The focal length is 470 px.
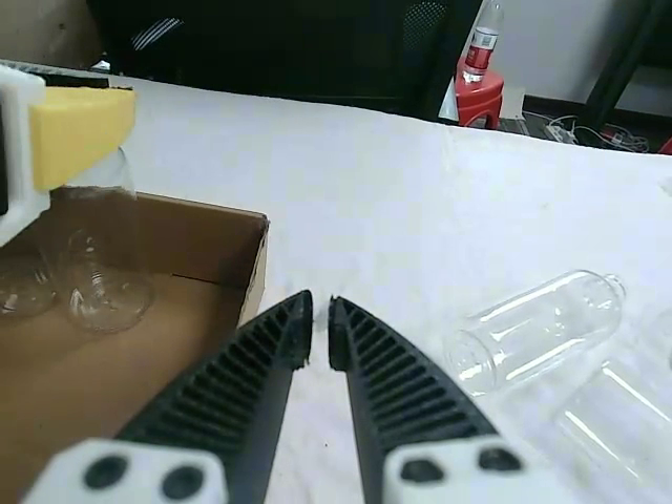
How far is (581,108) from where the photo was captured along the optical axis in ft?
6.003

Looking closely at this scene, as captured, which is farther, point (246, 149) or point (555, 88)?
point (555, 88)

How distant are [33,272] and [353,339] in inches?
8.52

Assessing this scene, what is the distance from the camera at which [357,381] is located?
105mm

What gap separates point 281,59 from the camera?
1.817ft

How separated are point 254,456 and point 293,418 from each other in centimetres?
13.5

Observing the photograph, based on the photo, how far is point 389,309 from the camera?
0.280 meters

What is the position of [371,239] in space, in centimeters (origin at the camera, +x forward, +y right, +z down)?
(32.7, 1.8, -0.9)

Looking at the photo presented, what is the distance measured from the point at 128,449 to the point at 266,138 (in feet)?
1.211

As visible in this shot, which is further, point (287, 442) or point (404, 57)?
point (404, 57)

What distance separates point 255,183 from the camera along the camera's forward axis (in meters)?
0.362

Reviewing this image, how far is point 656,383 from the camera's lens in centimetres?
26.6

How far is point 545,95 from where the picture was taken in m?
1.818

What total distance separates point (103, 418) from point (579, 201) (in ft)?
1.241

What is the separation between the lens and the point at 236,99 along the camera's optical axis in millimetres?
467

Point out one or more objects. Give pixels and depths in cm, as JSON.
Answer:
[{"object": "box", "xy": [158, 236], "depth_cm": 25.0}]

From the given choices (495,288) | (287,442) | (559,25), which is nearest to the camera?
(287,442)

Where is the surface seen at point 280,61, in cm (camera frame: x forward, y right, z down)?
(55.6, -7.6, -22.4)
